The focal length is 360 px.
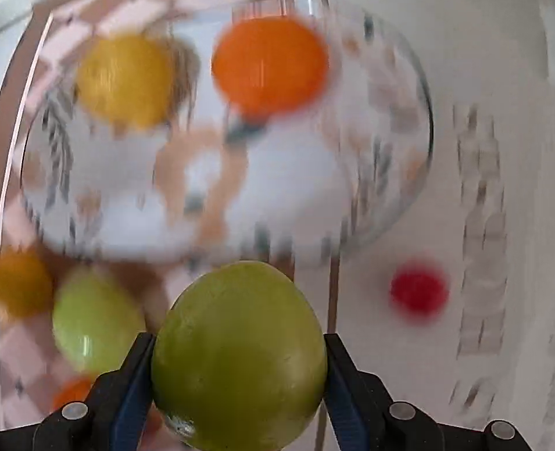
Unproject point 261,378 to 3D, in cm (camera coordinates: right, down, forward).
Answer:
(-0.3, 3.7, 8.2)

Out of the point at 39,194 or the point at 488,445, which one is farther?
the point at 39,194

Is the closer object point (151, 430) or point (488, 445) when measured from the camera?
point (488, 445)

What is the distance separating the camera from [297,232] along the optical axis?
0.183 metres

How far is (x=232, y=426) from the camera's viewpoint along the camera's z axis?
0.081 meters

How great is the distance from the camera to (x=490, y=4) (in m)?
0.200

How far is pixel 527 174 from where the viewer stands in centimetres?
18.0

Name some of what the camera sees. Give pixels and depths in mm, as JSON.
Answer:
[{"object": "red cherry tomato", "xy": [418, 289], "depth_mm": 163}, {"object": "smooth green apple", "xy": [238, 358], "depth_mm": 83}, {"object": "yellow citrus", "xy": [17, 283], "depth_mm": 190}]

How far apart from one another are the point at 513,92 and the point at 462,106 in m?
0.044

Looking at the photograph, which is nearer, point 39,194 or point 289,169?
point 289,169

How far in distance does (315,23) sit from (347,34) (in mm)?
21

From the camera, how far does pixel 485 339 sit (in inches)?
6.73

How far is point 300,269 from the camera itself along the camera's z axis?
0.198 meters

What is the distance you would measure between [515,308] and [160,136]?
0.242m

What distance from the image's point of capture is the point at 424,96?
170mm

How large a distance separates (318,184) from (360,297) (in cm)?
6.5

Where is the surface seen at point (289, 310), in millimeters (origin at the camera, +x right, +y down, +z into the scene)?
(3, 22, 92)

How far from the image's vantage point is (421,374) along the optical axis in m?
0.175
